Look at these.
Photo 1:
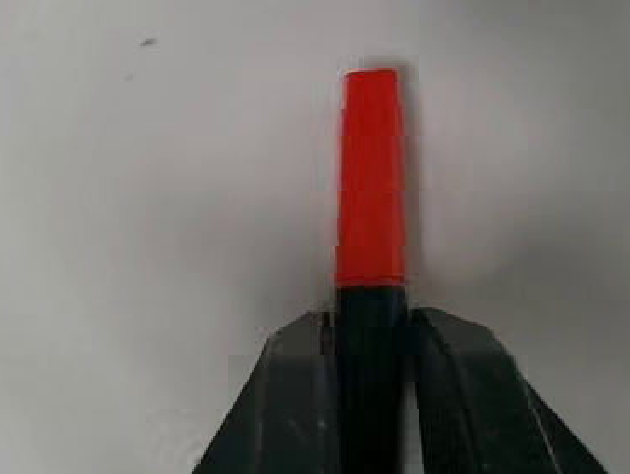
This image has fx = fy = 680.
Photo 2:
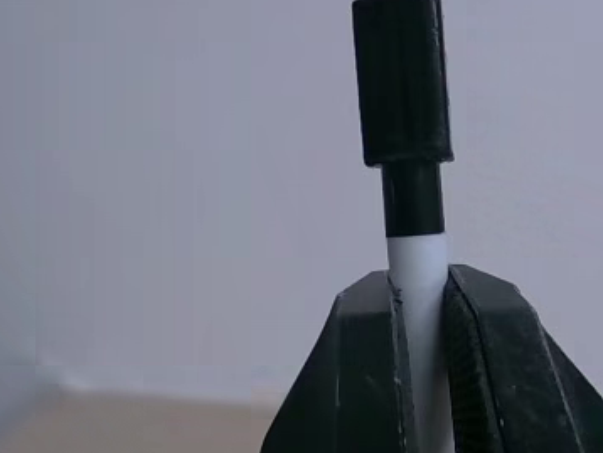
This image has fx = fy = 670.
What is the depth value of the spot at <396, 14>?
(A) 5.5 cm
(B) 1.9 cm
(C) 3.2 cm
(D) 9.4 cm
(D) 9.4 cm
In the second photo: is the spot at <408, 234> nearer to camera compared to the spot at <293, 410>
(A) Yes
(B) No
(B) No
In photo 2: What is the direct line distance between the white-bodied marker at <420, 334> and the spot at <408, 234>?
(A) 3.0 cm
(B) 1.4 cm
(B) 1.4 cm
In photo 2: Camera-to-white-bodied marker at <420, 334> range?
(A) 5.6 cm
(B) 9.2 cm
(B) 9.2 cm
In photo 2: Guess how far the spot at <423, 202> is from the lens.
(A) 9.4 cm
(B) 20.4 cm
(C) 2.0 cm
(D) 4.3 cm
(A) 9.4 cm
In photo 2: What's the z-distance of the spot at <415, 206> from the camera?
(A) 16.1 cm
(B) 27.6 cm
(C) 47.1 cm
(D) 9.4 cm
(D) 9.4 cm
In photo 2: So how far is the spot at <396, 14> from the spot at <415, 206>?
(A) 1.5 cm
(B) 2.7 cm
(B) 2.7 cm
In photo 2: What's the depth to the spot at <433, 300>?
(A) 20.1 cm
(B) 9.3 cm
(B) 9.3 cm
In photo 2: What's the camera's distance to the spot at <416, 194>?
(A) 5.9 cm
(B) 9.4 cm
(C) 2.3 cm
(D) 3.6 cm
(B) 9.4 cm
